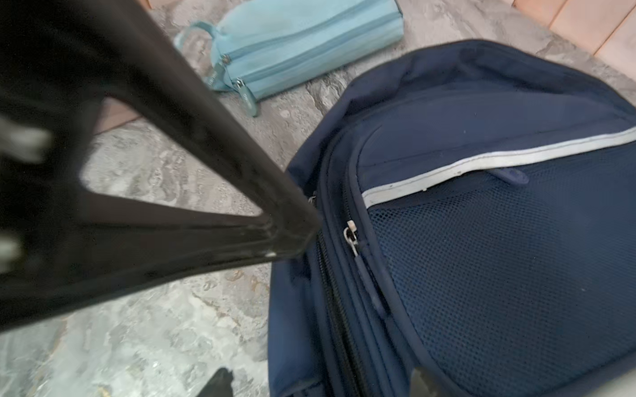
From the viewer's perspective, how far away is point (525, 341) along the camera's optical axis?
0.125 m

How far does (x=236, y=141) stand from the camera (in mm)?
63

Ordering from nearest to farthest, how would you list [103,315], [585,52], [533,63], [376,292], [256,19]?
[376,292], [103,315], [533,63], [256,19], [585,52]

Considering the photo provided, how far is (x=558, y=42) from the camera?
1.308ft

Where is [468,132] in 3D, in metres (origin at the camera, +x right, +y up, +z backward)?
(0.098, 0.040, -0.197)

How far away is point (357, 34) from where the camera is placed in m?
0.346

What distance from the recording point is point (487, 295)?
0.136 m

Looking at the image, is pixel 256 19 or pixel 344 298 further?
pixel 256 19

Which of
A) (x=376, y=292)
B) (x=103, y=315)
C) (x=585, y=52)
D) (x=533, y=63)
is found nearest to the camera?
(x=376, y=292)

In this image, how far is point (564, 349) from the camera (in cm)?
12.4

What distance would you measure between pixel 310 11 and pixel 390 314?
1.050 ft

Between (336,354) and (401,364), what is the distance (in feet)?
0.106

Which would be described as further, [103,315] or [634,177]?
[103,315]

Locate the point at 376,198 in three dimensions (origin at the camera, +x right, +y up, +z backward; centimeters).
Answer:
(3.1, 0.0, -15.9)

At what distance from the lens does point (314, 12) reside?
1.114 feet

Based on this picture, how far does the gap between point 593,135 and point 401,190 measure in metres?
0.155

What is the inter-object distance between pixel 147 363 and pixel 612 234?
0.971ft

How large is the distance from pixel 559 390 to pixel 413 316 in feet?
0.195

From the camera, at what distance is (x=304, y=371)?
14.5cm

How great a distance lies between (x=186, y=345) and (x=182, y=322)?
1.6cm

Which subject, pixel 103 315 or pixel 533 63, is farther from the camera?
pixel 533 63

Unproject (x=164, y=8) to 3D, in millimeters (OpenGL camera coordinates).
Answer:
(-212, 247, -430)

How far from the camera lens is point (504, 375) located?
11.7 cm
